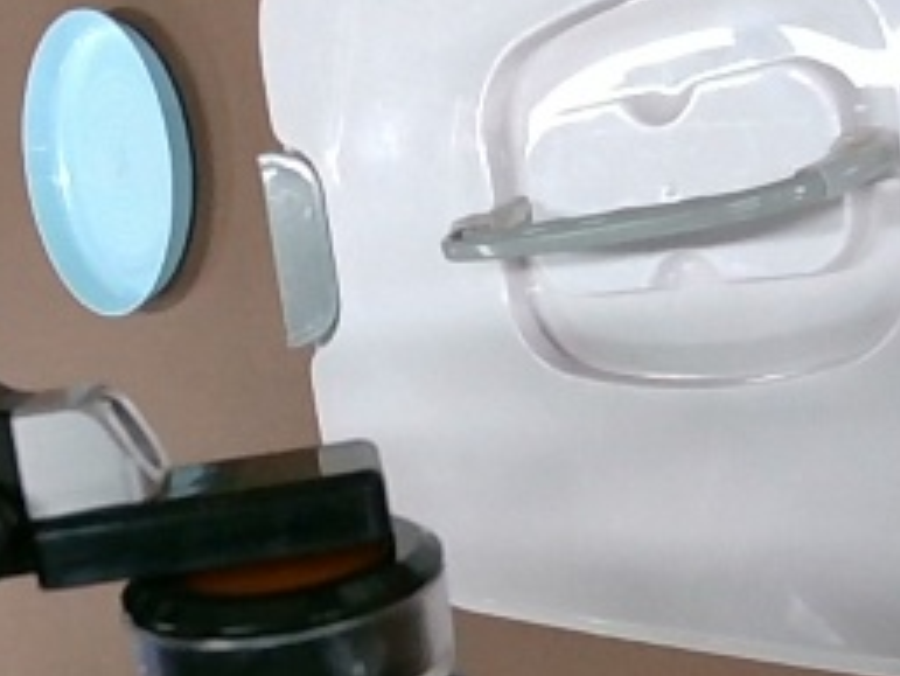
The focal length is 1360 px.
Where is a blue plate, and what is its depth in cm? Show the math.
Location: (103, 117)
Edges: (87, 13), (129, 308)
Apparent span = √((129 - 87)² + (308 - 13)²) = 298 px
Physical span ≈ 17.6 cm
Depth = focal length · physical span / apparent span = 1360 · 17.6 / 298 = 80.3 cm
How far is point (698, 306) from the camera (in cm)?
33.5
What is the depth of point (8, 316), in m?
0.982
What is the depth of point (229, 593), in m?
0.150
